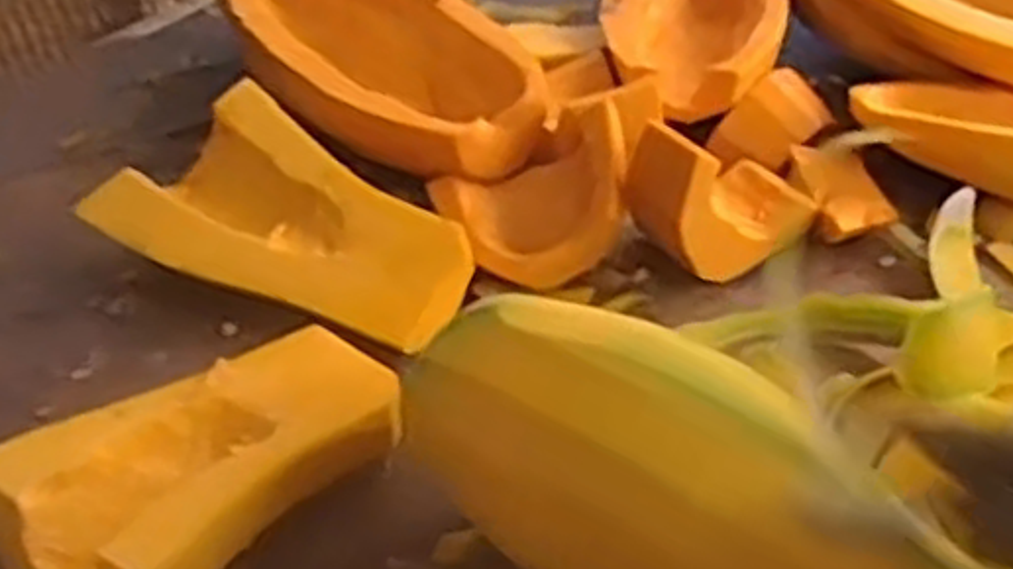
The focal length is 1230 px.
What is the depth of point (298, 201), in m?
0.622
